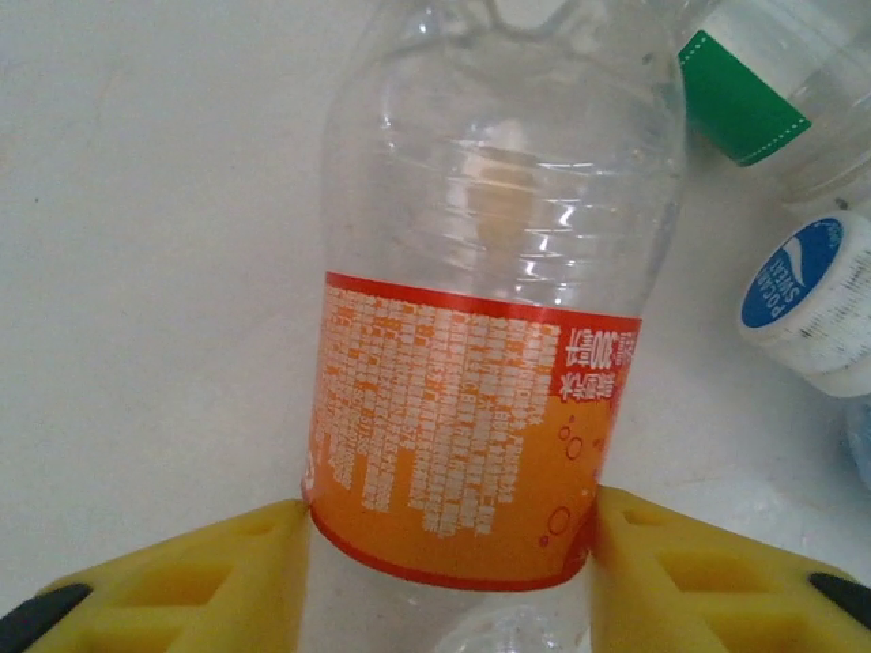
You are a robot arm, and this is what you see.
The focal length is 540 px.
If the gripper ignored the item closer to the image's bottom edge, which of the orange label located at (x=477, y=410) or the green-labelled bottle located at (x=742, y=95) would it pick?
A: the orange label
B: the green-labelled bottle
=> B: the green-labelled bottle
Sliding the orange label located at (x=477, y=410) straight sideways in the image until it meets the green-labelled bottle located at (x=742, y=95), which direction would it travel: right or left?
A: right
B: left
=> A: right
If the green-labelled bottle located at (x=742, y=95) were slid straight up to the top edge of the photo, would it still be in the right half?
A: no
B: yes
=> B: yes
